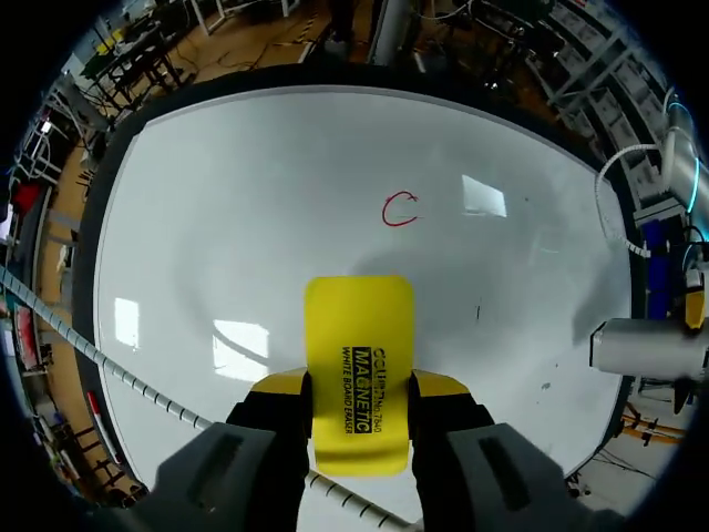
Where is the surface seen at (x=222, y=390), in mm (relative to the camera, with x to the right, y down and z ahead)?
(-119, 103, 156)

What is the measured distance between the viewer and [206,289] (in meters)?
0.167

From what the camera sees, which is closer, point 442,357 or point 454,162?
point 442,357

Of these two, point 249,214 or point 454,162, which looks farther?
point 454,162

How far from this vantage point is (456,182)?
0.642 feet

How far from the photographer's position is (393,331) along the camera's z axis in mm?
94

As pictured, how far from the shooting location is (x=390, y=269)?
0.593 feet

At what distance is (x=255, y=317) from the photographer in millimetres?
168

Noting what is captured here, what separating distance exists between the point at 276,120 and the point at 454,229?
20.5 centimetres

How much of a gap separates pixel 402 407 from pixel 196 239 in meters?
0.204

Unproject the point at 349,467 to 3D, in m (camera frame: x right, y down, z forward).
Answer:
(-0.005, 0.093, 0.082)

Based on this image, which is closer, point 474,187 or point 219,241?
point 219,241

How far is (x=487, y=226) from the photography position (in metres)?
0.193

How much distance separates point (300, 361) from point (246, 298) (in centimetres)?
6.5

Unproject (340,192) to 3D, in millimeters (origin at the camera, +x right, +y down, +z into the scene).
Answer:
(-16, -66, 186)

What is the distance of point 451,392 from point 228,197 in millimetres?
215

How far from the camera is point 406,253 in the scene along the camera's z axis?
0.184m

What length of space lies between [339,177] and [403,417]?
0.179 metres

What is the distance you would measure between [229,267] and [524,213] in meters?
0.290

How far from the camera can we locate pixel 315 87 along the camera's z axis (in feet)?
0.653

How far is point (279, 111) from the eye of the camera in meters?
0.193
